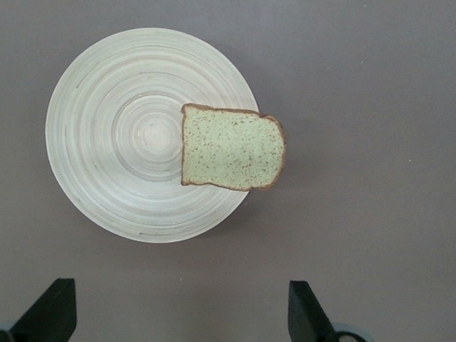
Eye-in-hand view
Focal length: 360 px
What's the camera depth reading for the plate at pixel <114, 115> (centimeters)? Number only. 51.5
Set the gripper width for the bread slice at pixel <234, 147>: how wide is it (centimeters)? Number only. 14.0
The plate at pixel <114, 115> from the bread slice at pixel <234, 147>, distance (centimeters)? Number only. 17.8
Find the depth of the bread slice at pixel <234, 147>. Use centimeters. Number only. 48.3
